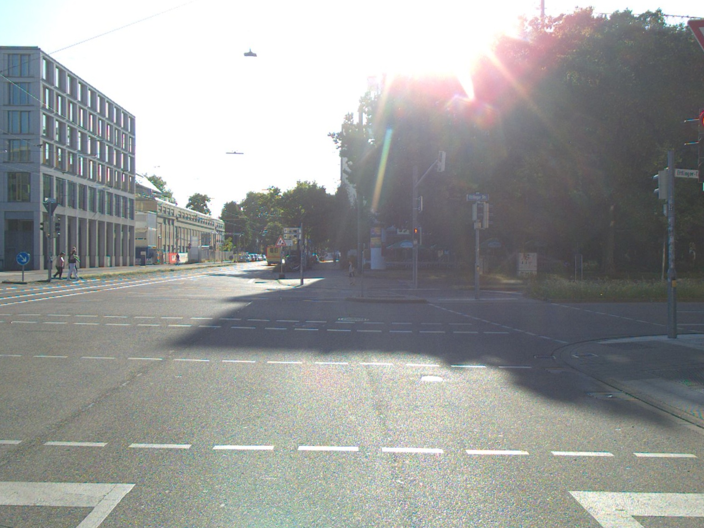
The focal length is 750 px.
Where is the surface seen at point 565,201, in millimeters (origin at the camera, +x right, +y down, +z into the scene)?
(13950, -3872, 48874)

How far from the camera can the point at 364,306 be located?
74.4 ft

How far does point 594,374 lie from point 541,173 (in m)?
32.9

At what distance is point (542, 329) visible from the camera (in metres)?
16.9

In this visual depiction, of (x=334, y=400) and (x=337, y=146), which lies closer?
(x=334, y=400)

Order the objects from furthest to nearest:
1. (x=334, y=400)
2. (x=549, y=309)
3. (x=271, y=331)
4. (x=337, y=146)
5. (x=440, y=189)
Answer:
(x=337, y=146) > (x=440, y=189) > (x=549, y=309) > (x=271, y=331) > (x=334, y=400)

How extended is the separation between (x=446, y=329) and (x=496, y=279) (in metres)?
30.0

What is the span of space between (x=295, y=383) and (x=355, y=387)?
81cm

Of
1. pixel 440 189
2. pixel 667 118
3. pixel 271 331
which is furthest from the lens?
pixel 667 118

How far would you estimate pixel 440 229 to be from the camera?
48756 millimetres

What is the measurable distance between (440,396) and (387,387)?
0.77 m

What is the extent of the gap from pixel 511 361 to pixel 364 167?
3628 cm

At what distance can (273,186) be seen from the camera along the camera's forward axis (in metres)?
78.6

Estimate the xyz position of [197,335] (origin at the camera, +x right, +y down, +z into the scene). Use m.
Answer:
(-3.03, 1.32, 14.68)

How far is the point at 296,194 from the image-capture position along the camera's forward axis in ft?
257

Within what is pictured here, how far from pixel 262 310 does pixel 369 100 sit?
32.5m

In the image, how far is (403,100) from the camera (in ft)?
161

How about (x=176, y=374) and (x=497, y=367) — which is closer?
(x=176, y=374)

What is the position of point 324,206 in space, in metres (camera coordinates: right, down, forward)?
(-2.73, -5.53, 75.91)

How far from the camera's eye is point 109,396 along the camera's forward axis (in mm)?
8252

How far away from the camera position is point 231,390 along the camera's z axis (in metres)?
8.85

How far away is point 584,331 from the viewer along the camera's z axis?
53.8ft

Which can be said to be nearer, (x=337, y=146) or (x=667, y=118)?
(x=667, y=118)
